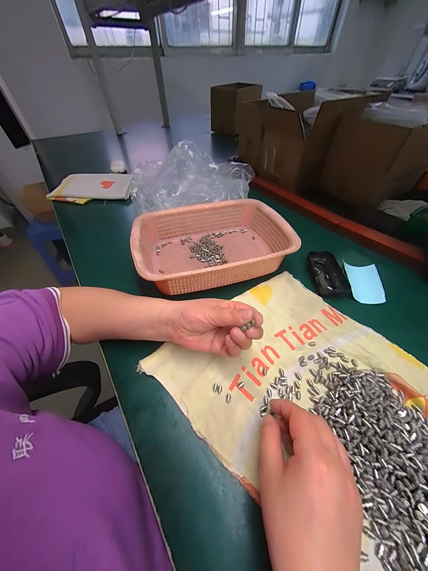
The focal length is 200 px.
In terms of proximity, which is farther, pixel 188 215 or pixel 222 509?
pixel 188 215

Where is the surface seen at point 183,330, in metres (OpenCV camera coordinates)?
(-0.037, 0.056, 0.241)

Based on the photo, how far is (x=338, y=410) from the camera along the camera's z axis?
23.6cm

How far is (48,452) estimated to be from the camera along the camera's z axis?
0.607 feet

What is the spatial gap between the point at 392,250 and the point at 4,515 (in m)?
0.648

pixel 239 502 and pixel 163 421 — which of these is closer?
pixel 239 502

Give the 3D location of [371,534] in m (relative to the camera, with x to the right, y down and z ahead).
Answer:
(0.144, 0.226, 0.179)

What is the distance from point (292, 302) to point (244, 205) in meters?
0.257

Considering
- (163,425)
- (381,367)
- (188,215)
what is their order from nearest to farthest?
(163,425)
(381,367)
(188,215)

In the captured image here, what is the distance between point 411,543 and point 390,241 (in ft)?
1.556

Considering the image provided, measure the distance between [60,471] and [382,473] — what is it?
317 millimetres

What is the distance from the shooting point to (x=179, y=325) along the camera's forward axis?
9.44 inches

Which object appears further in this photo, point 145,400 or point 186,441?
point 145,400

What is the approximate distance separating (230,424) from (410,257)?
1.558ft

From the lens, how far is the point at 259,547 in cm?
17.7

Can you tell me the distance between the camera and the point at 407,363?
0.283 m

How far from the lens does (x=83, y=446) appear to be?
0.701ft

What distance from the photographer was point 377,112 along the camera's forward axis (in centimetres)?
48.4

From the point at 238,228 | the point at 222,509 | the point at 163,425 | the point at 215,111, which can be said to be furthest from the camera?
the point at 215,111

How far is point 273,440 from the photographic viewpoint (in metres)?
0.191

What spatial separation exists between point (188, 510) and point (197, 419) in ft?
0.242

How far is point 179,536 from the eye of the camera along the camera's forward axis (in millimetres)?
180

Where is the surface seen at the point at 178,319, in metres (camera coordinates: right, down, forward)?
(-0.043, 0.041, 0.238)
